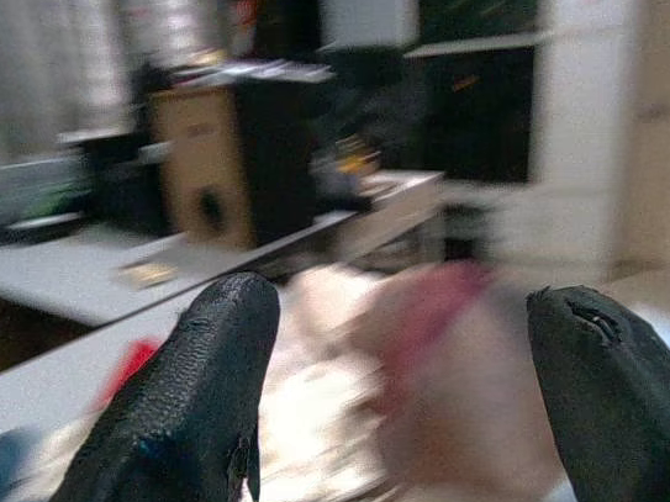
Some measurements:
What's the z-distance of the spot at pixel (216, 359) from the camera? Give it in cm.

6.9 cm

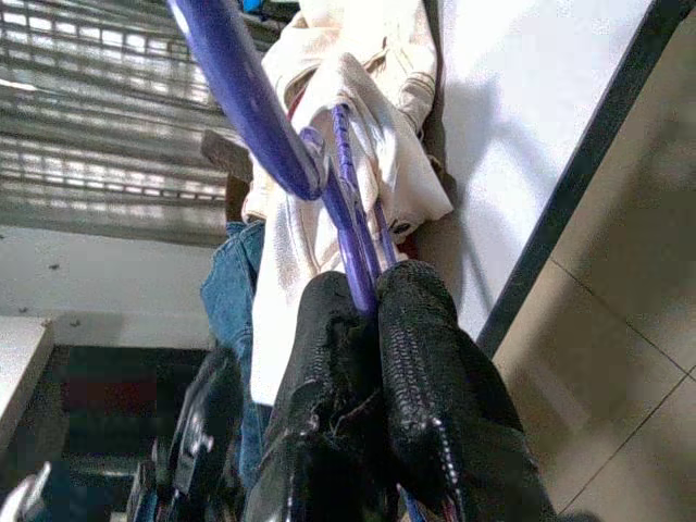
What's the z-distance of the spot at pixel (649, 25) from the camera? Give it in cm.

19.1 cm

